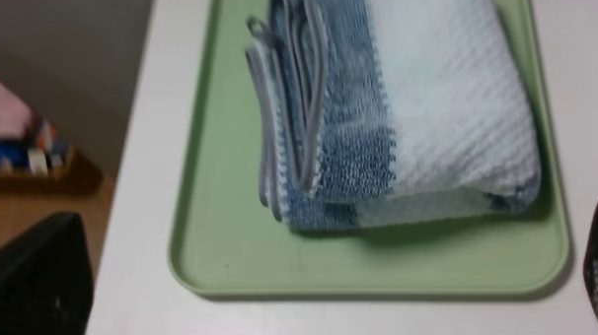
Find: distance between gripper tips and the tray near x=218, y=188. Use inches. approximately 12.2 inches
